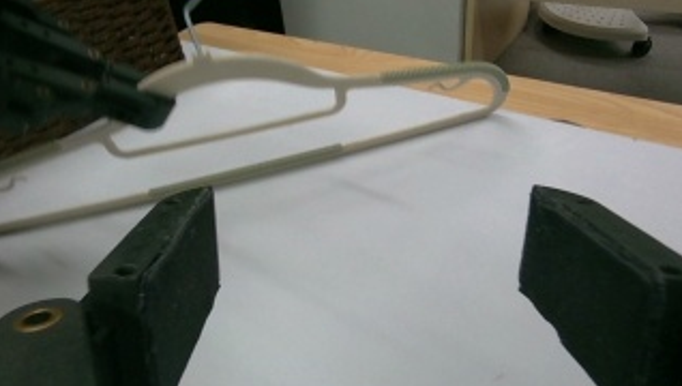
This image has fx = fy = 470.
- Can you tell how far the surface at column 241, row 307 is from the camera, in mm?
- approx. 264 mm
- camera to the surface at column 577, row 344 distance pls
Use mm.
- approx. 85 mm
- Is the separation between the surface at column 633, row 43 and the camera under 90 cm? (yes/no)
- no
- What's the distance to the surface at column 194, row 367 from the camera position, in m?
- approx. 0.239 m
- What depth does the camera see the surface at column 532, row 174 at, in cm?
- approx. 31.9 cm
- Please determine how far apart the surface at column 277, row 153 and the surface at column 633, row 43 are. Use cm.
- approx. 174.0 cm
